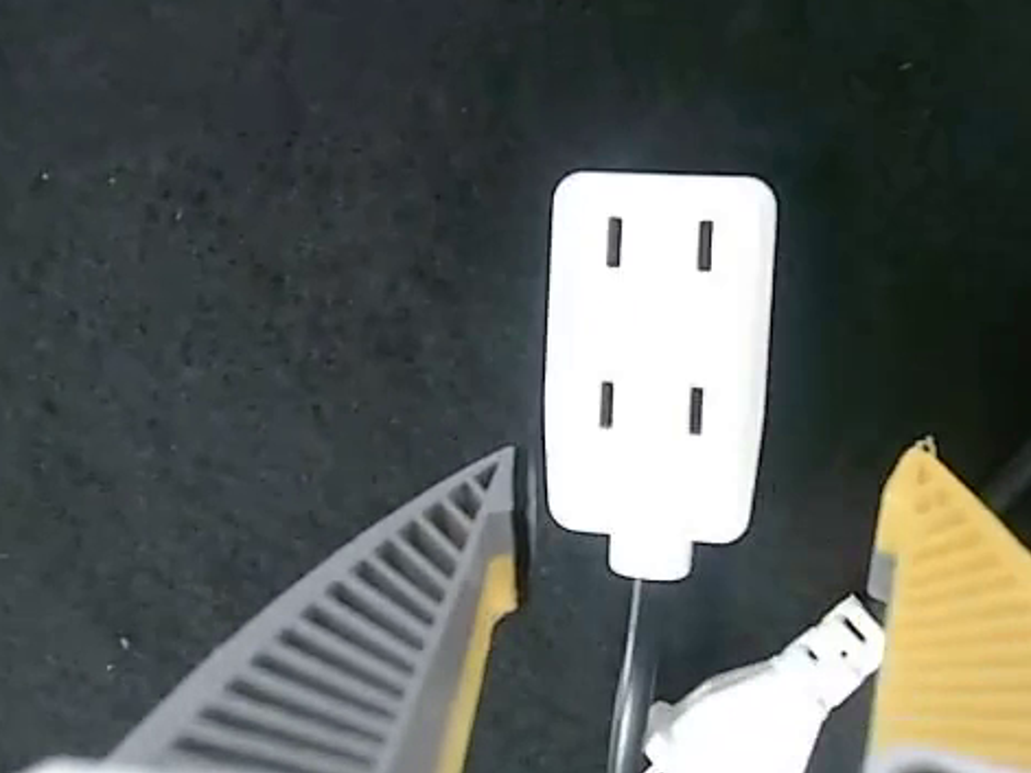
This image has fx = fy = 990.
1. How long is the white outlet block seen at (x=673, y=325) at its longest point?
5 centimetres.
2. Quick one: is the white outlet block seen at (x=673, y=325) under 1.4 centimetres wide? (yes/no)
No.
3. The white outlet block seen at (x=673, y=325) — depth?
13 centimetres.
